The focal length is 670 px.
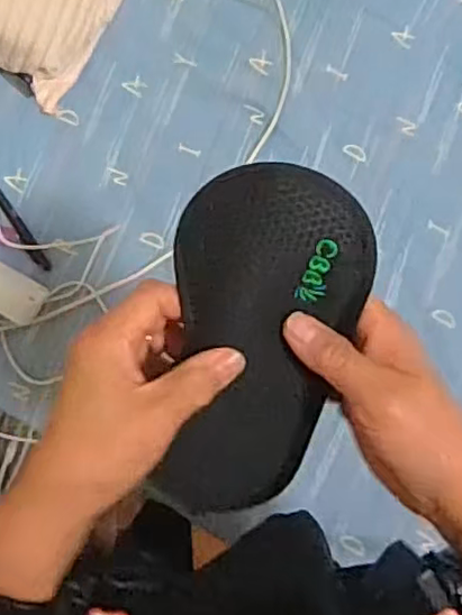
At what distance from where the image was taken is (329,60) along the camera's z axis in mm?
766

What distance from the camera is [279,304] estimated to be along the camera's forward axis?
13.58 inches

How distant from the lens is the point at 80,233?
2.420 ft

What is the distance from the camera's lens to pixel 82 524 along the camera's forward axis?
12.61 inches

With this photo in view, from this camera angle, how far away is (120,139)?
29.12 inches

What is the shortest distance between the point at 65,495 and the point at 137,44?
0.574 meters

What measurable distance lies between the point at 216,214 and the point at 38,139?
0.464 metres

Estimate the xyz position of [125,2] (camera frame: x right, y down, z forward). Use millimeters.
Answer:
(-122, -358, 729)

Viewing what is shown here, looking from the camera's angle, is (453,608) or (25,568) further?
(453,608)

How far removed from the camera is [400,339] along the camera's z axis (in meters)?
0.347

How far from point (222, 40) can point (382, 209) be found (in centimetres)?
26.9

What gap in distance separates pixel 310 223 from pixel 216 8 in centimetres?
52.3

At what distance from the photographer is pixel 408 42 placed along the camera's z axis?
0.777 m

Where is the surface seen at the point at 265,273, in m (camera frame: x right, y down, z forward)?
(0.016, -0.018, 0.341)

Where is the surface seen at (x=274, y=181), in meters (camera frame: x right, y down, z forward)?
(0.021, -0.062, 0.327)

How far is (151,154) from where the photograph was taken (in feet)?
2.452

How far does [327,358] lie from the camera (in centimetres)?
33.9

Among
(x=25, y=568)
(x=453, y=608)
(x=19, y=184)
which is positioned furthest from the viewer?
(x=19, y=184)

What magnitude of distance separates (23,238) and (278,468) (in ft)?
1.464

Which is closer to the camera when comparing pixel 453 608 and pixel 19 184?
pixel 453 608

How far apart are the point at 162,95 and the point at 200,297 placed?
18.53 inches

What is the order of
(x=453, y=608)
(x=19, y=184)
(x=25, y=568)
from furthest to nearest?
(x=19, y=184), (x=453, y=608), (x=25, y=568)
